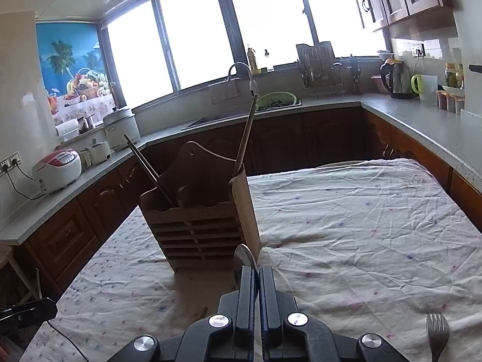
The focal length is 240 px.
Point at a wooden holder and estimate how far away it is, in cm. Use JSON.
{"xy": [201, 233], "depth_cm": 32.5}
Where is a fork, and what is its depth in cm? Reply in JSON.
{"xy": [436, 324], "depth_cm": 18.4}
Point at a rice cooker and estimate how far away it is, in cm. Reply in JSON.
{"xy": [120, 123], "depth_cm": 153.9}
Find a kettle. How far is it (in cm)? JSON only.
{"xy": [400, 86], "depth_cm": 110.8}
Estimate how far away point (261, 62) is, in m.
1.666
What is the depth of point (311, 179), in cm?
55.3
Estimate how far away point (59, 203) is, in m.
0.859
